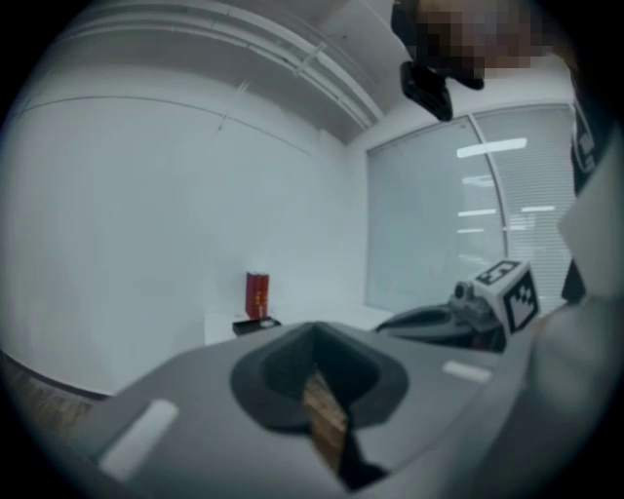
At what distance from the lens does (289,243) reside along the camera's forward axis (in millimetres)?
1108

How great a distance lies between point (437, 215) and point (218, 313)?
163.2cm

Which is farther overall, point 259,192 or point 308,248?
point 308,248

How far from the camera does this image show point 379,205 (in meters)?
1.24

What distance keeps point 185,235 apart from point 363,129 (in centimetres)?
205.0

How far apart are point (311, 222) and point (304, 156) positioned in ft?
2.04

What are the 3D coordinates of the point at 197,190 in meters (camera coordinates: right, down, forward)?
(-0.696, -0.357, 0.715)

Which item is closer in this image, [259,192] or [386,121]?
[259,192]

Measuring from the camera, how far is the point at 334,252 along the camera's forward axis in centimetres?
140.8

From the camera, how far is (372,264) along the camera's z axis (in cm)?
124.3

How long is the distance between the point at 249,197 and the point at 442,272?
4.687 ft

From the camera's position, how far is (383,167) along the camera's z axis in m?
1.23

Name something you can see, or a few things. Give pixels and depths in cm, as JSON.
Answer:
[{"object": "books", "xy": [257, 294], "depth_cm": 79.1}]

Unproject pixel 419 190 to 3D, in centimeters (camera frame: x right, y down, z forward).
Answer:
(84.9, -47.5, 97.9)

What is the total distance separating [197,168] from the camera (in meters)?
0.70

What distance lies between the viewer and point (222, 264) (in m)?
0.82

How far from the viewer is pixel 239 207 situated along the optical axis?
884 mm

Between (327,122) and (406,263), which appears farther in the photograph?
(327,122)
